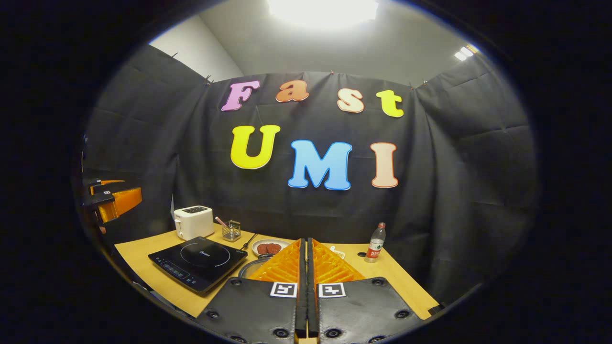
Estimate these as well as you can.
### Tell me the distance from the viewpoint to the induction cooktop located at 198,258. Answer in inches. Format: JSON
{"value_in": 13.9}

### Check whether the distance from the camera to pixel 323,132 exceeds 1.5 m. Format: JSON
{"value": false}

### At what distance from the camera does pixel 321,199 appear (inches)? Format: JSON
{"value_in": 34.0}

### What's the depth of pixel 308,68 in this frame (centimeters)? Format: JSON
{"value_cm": 190.4}

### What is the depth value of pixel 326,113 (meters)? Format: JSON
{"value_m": 0.919}

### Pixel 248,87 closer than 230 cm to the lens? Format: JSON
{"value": true}

